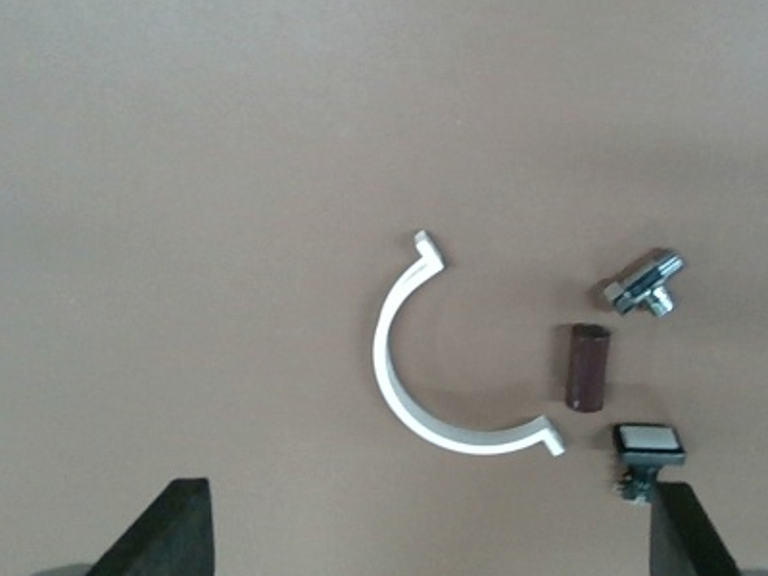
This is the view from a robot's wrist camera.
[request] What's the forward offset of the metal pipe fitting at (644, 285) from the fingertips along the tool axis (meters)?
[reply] ~0.376 meters
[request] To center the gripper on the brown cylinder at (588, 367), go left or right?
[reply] right
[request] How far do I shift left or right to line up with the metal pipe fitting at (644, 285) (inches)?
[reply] right: 5.1 inches
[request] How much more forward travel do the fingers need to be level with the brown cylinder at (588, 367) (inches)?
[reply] ~14.9 inches
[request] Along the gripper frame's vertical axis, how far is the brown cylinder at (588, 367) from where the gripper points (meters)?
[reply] down: 0.063 meters
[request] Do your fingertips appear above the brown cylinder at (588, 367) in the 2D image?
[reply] no
